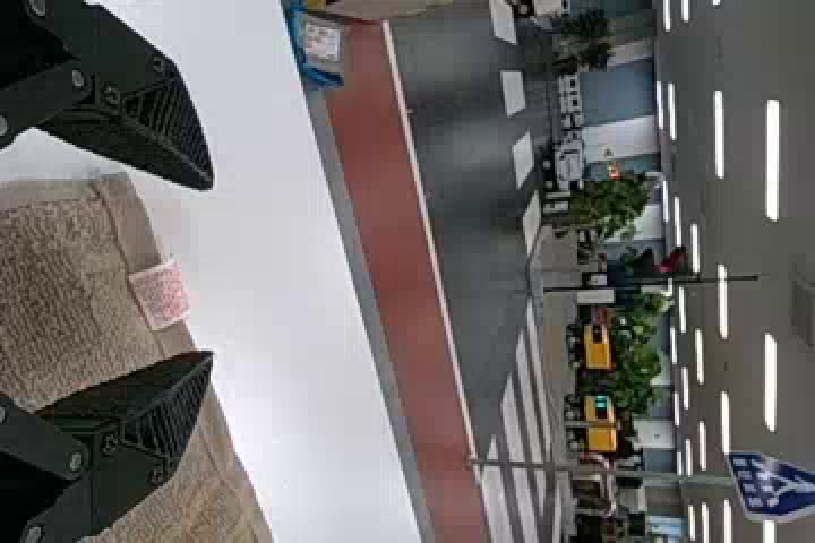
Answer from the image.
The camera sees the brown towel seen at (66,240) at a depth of 18.3 cm.
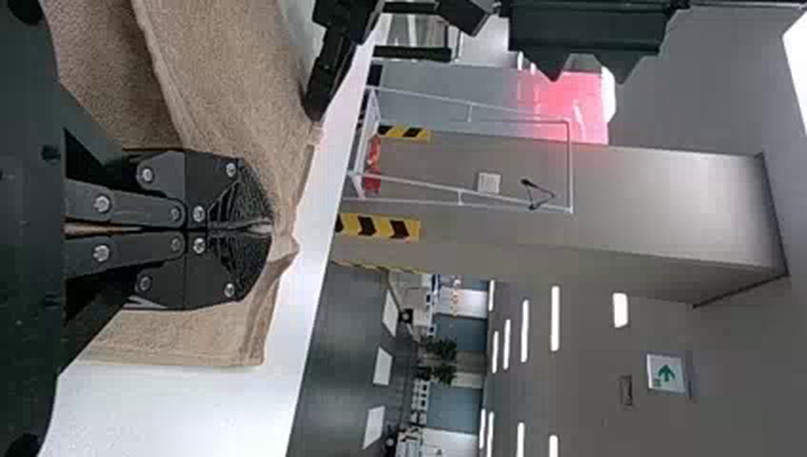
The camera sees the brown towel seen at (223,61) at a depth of 30.3 cm.
